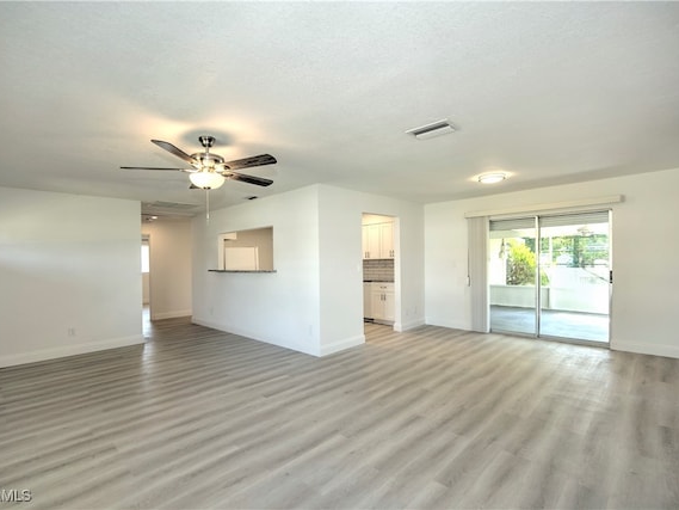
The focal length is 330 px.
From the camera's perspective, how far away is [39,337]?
474cm

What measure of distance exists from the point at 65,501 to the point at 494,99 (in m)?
3.63

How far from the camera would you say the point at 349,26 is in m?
1.57

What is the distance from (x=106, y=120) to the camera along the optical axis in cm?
247

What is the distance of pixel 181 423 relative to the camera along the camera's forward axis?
278 centimetres

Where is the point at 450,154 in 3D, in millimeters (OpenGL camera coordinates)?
(1155, 1046, -3533)

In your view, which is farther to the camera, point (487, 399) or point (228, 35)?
point (487, 399)

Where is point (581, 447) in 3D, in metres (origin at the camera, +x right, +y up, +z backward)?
(1.72, -1.37, -2.43)

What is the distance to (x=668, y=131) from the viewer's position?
3043 mm

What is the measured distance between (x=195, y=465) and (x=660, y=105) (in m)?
4.12

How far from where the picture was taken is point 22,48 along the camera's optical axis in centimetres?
163

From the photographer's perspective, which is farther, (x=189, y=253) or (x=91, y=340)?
(x=189, y=253)

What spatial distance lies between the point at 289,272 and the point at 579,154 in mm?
3903

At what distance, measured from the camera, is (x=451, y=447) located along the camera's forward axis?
2.43 m

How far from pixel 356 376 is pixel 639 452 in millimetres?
2407

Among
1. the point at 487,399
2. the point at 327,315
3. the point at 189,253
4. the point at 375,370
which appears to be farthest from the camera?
the point at 189,253

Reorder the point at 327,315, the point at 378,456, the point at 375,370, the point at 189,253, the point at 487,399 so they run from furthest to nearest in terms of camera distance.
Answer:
1. the point at 189,253
2. the point at 327,315
3. the point at 375,370
4. the point at 487,399
5. the point at 378,456

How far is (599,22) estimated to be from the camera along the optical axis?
1596 millimetres

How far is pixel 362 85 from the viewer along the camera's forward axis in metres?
2.09

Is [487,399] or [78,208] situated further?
[78,208]

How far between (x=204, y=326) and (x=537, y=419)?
6124 mm

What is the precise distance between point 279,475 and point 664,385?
398 cm

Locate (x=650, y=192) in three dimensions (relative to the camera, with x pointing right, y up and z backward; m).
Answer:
(4.15, 0.82, -4.58)
